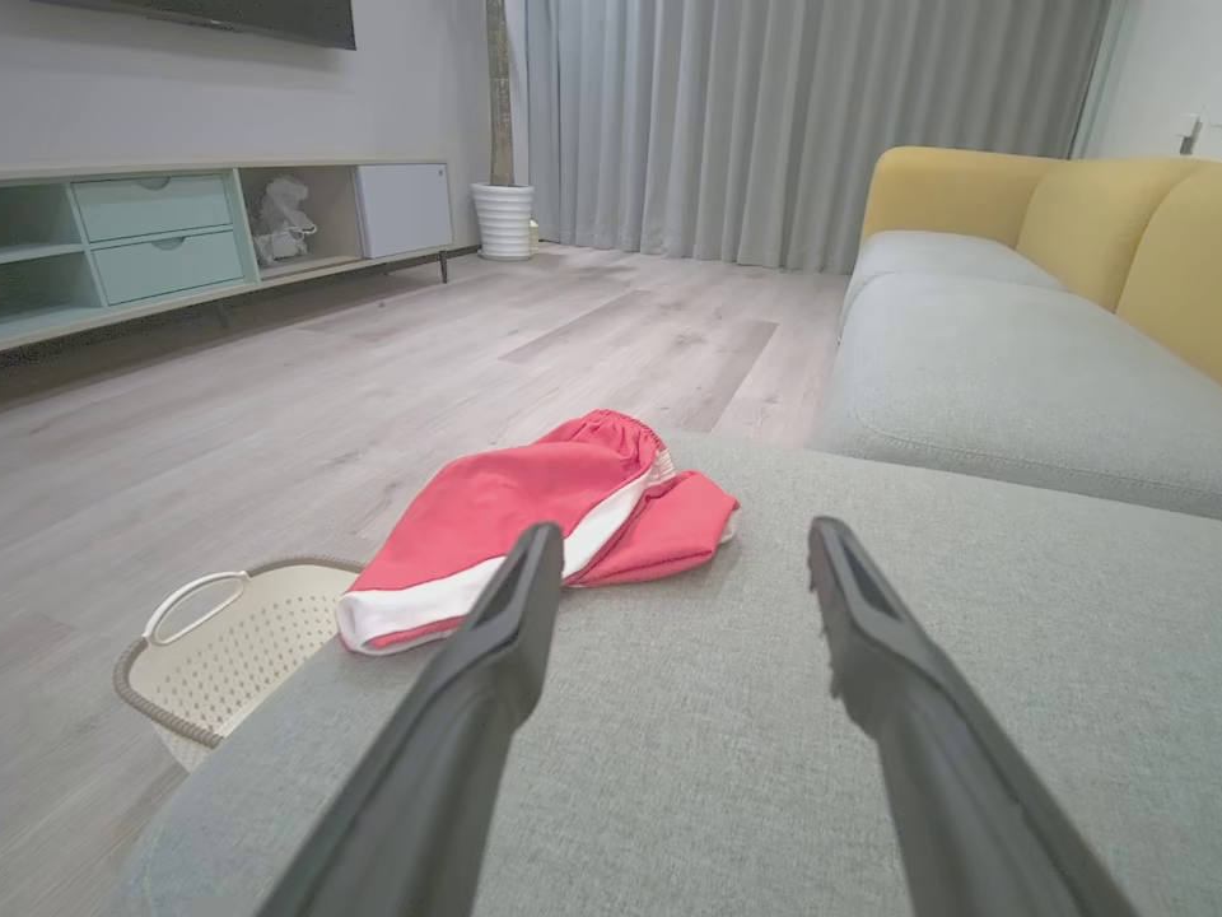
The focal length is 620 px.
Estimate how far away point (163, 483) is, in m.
1.129
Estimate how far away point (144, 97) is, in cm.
175.5
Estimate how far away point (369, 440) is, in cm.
133.1
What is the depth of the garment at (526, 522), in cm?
37.5
